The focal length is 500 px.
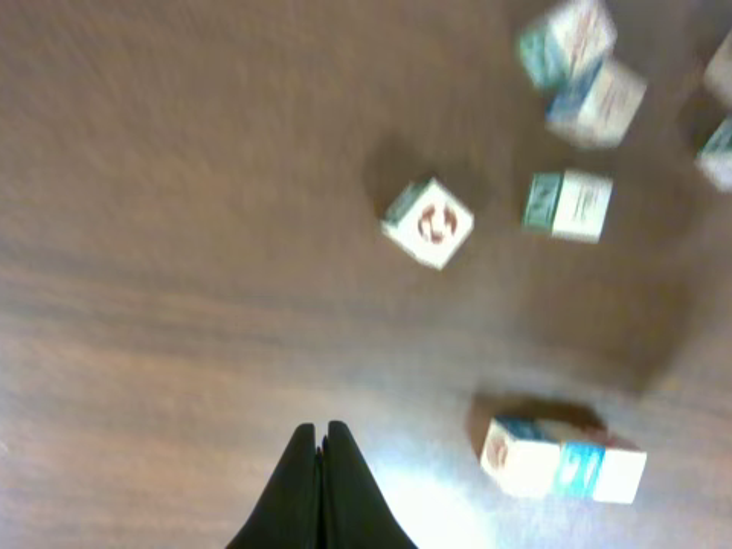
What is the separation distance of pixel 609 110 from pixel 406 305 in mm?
147

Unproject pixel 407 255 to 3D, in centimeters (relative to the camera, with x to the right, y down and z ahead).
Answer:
(2.3, -1.1, 28.2)

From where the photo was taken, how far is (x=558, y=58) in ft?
0.84

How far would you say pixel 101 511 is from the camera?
0.26 meters

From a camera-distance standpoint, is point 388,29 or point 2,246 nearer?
point 2,246

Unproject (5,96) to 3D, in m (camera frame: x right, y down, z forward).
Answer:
(-0.166, -0.082, 0.214)

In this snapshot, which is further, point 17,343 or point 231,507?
point 231,507

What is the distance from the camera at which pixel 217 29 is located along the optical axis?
23.5cm

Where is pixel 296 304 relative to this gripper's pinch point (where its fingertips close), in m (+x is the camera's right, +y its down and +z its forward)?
(-0.029, -0.018, 0.173)

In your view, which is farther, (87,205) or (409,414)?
(409,414)

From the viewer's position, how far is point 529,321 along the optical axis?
1.019 feet

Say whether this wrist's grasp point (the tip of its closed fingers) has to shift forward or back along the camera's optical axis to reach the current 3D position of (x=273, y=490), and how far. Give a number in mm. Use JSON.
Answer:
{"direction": "back", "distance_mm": 26}

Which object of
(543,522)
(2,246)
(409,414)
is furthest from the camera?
(543,522)

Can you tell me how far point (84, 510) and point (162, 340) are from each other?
0.337ft

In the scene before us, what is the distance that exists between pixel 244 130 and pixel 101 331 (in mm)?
126

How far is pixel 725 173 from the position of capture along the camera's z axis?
0.32 metres

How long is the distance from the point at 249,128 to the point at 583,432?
0.900 ft

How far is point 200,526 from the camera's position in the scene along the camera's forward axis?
0.896 ft

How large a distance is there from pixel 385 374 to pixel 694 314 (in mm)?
217

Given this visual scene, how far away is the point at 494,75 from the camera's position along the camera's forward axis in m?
0.28

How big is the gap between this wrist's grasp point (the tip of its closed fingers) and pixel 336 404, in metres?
0.19

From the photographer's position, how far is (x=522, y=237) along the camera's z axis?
0.984ft

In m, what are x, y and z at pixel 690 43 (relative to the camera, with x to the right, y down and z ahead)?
(0.193, -0.138, 0.310)

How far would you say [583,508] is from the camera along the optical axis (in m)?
0.35

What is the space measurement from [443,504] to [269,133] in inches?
9.71

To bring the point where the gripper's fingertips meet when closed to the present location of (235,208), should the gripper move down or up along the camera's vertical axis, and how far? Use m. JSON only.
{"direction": "up", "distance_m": 0.068}

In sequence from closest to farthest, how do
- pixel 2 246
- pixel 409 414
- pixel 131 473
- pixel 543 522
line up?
pixel 2 246 < pixel 131 473 < pixel 409 414 < pixel 543 522
